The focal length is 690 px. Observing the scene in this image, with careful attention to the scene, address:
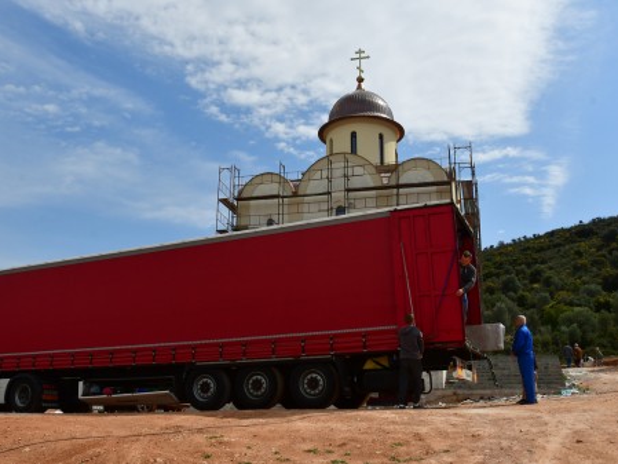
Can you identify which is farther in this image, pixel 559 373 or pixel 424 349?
pixel 559 373

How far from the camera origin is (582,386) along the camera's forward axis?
73.0 ft

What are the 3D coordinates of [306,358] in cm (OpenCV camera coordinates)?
(-6, 257, 1391)

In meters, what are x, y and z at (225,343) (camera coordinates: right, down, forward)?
(-1.81, 2.40, 14.72)

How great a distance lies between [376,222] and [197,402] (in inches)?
221

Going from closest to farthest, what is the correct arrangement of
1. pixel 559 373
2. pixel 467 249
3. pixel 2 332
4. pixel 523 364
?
1. pixel 523 364
2. pixel 467 249
3. pixel 2 332
4. pixel 559 373

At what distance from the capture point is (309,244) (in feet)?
47.3

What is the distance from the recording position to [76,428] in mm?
10749

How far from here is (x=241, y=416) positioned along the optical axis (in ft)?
39.2

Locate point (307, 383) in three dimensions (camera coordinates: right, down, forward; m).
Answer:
(-0.03, 3.06, 13.89)

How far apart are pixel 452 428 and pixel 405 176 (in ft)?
75.6

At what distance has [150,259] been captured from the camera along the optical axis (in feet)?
53.4

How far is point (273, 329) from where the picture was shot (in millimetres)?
14294

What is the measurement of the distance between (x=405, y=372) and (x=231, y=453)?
198 inches

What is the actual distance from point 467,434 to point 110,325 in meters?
10.1

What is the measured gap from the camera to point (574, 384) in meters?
22.8

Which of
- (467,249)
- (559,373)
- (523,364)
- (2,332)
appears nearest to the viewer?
(523,364)

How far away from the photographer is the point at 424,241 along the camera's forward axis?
13.3 meters

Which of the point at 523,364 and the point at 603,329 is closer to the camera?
the point at 523,364

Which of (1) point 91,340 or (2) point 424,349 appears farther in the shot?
(1) point 91,340

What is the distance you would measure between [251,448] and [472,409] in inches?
181

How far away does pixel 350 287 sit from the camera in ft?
45.1

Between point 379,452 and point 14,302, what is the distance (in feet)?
42.6
